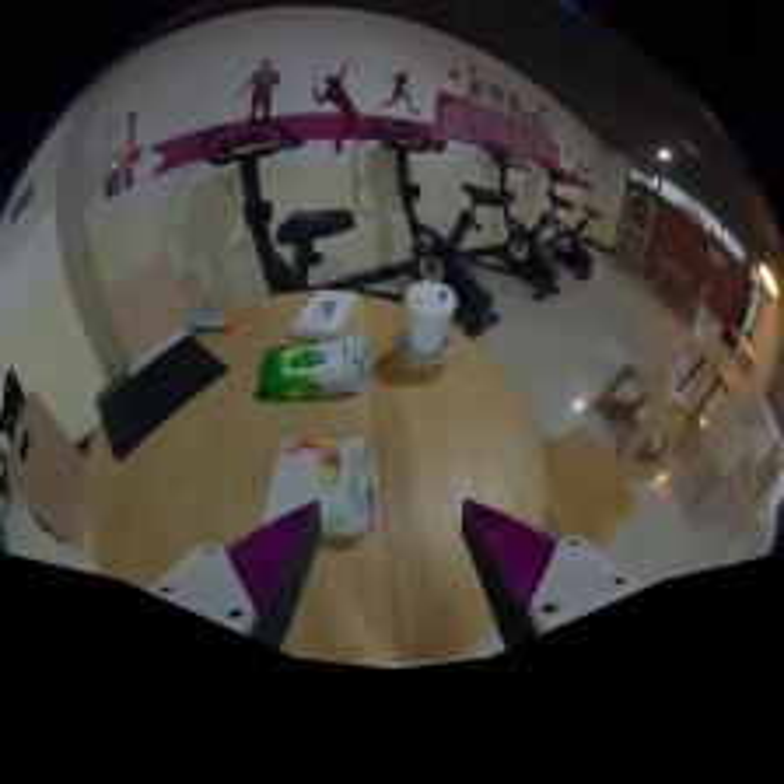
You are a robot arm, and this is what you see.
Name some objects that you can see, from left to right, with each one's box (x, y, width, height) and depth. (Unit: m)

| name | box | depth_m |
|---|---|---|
| black folder | [98, 336, 130, 122] | 0.462 |
| wooden chair | [105, 259, 84, 105] | 1.038 |
| orange and blue packet | [189, 315, 49, 17] | 0.658 |
| black exercise bike | [203, 119, 151, 175] | 1.376 |
| green wet wipes pack | [256, 336, 112, 63] | 0.522 |
| white box | [290, 290, 67, 50] | 0.669 |
| black exercise bike | [371, 119, 140, 217] | 1.948 |
| white paper cup | [406, 280, 52, 80] | 0.495 |
| black exercise bike | [483, 140, 77, 161] | 2.749 |
| wooden chair | [546, 430, 91, 116] | 0.762 |
| black exercise bike | [546, 168, 56, 112] | 3.441 |

